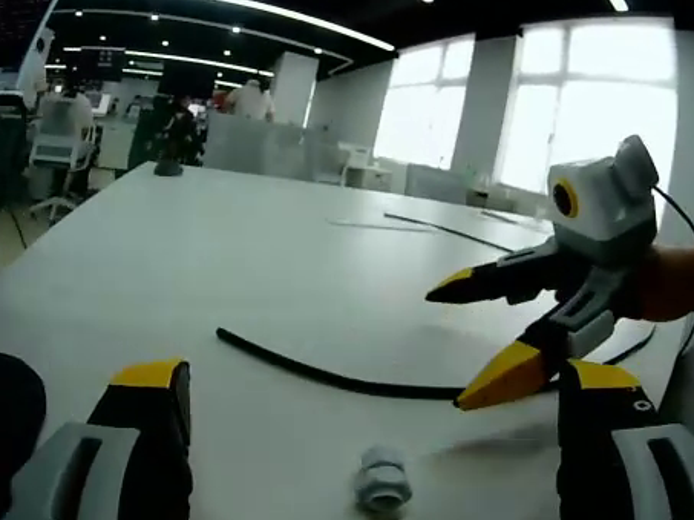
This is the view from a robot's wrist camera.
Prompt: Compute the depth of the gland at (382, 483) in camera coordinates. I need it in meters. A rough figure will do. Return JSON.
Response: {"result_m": 0.1}

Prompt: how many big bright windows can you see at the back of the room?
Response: two

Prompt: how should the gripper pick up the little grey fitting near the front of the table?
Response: close the fingers gently around its sides and lift it straight up.

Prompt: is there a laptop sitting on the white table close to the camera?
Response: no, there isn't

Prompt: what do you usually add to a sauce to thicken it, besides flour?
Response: cornstarch

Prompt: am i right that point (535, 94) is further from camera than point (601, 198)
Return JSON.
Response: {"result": true}

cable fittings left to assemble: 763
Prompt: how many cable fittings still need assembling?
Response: 763 fittings

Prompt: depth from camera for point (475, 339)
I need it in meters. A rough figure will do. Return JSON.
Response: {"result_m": 0.3}

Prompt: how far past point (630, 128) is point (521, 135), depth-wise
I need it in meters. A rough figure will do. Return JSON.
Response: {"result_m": 1.1}

